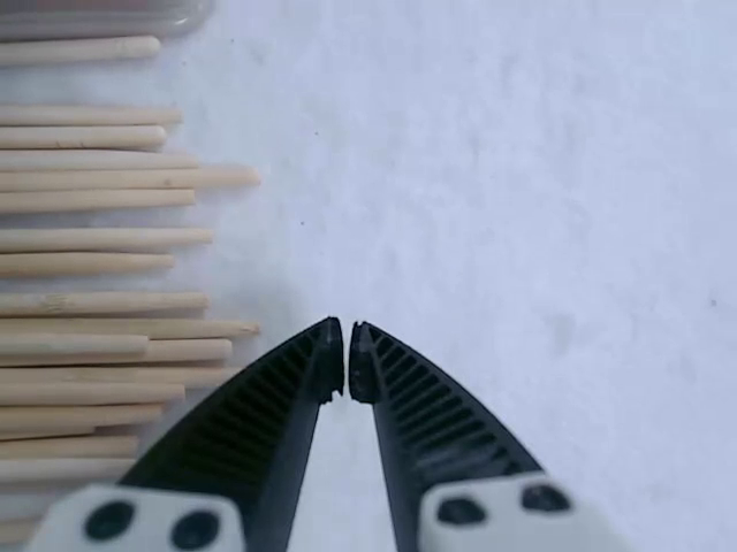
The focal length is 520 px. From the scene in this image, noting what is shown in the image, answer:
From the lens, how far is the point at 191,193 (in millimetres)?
148

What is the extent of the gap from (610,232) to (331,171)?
9.9cm

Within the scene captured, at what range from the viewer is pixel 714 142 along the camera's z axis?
0.198 metres

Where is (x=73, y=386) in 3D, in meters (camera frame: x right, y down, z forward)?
(-0.077, 0.028, 0.131)

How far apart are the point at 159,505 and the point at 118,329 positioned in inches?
3.02

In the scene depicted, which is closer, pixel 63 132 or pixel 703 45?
pixel 63 132

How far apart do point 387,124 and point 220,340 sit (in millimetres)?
85

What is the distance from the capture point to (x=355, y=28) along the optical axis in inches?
6.76

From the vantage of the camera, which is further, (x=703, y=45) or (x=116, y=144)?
(x=703, y=45)

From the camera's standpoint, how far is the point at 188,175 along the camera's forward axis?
148 mm

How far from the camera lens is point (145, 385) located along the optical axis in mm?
135

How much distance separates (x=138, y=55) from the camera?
0.503 ft

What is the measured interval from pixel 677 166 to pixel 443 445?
15.7 cm

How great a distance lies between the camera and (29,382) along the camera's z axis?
0.131 metres

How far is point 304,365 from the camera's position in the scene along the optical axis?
11.7cm

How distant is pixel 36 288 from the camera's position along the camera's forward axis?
0.138m

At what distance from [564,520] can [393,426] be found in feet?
0.109

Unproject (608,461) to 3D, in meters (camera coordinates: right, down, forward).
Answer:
(0.073, 0.059, 0.167)

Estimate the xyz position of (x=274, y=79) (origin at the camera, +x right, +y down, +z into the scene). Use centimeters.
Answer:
(-3.3, -6.1, 16.2)

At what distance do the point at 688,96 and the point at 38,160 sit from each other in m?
0.221
